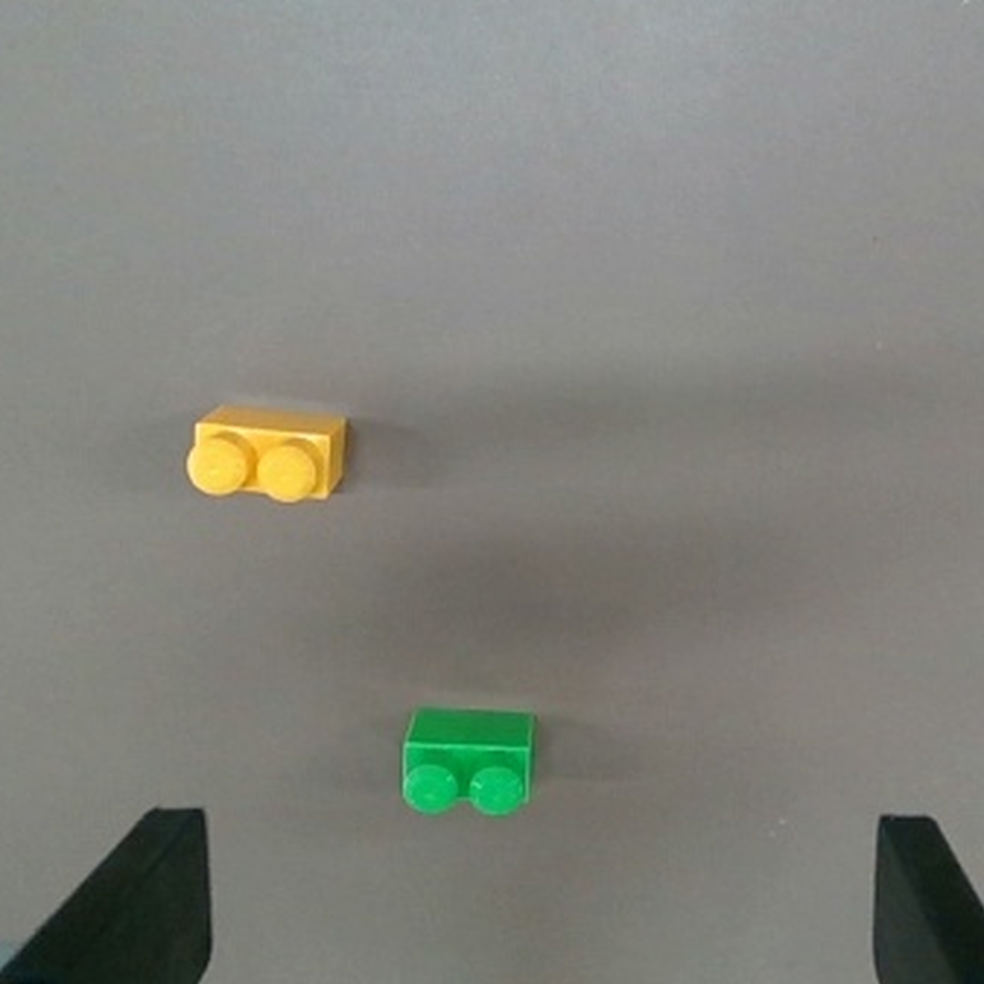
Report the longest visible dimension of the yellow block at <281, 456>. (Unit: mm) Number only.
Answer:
68
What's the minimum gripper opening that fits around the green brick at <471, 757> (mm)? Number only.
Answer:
63
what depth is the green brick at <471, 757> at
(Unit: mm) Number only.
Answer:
561
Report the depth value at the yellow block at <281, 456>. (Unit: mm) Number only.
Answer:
517
